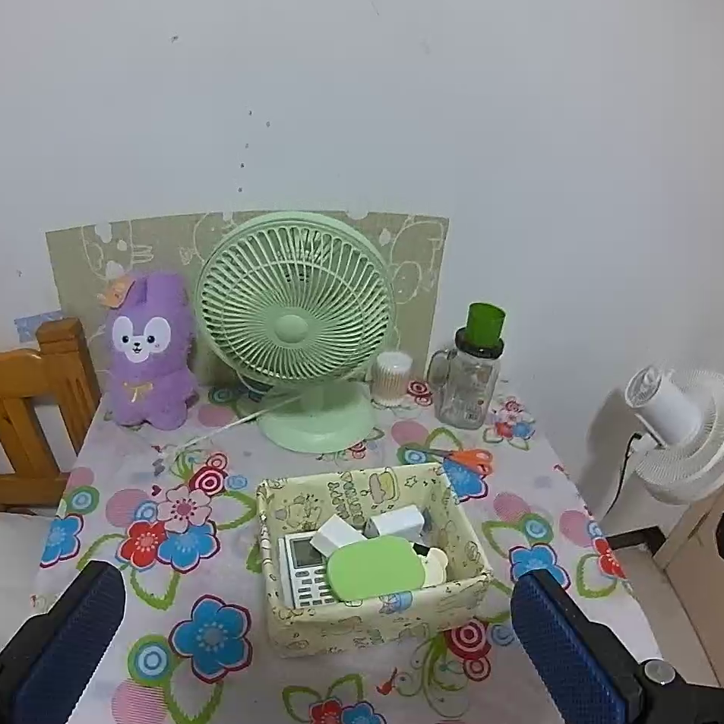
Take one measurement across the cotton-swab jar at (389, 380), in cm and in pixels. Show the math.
Actual span ≈ 8.7 cm
Edge pixels: (385, 405), (394, 350)
Span in pixels = sqrt((394 - 385)^2 + (405 - 350)^2) = 56 px
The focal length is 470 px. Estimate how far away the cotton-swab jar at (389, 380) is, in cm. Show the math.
Distance = focal length * actual span / span in pixels = 470 * 8.7 / 56 = 73.0 cm
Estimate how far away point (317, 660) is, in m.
0.413
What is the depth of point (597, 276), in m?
0.695
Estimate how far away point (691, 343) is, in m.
0.804
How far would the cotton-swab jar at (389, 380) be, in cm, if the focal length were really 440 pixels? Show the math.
Distance = focal length * actual span / span in pixels = 440 * 8.7 / 56 = 68.4 cm
